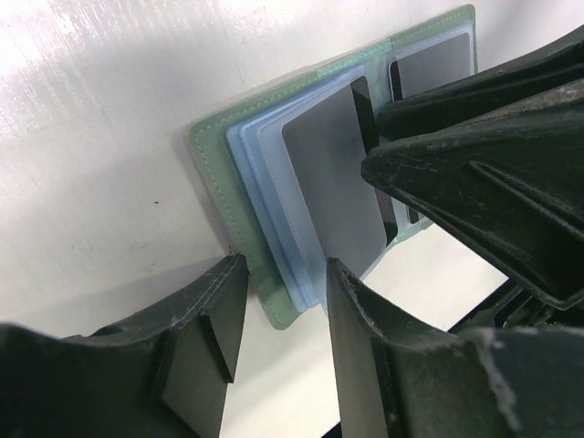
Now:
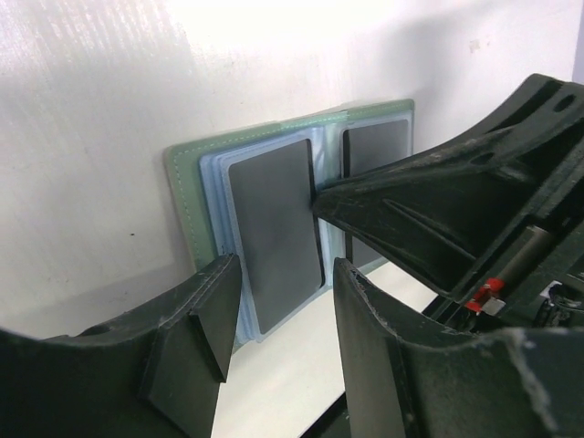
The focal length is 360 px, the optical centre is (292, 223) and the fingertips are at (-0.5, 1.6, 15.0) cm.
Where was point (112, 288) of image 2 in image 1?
[139, 258]
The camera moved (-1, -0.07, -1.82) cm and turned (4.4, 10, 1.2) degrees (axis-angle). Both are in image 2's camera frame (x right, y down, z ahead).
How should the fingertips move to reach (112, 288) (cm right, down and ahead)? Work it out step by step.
Match in image 1: (139, 258)
Lens distortion: small
Without the rotation = (139, 258) rotated by (-4.4, -10, -1.2) degrees = (57, 295)
Parallax in x = 57 - 112 = -55 px
Pixels from centre = 57 - 292 = -235 px
Depth = (focal length * move right - pixels from centre * move ahead) / parallax = (360 * (-1) - (-235) * (-1.82)) / (-55) = (-360 - 427.7) / (-55) = -787.7 / (-55) = 14.3 cm
Right of the camera = (x - centre x) * depth / focal length = (112 - 292) * 14.3 / 360 = -7.2 cm
Down from the camera = (y - centre y) * depth / focal length = (288 - 223) * 14.3 / 360 = 2.6 cm
Offset = (right, down, depth) - fingertips = (-7.2, 2.6, 14.3) - (-0.5, 1.6, 15.0) = (-6.7, 1.0, -0.7) cm
Between the fingers? no
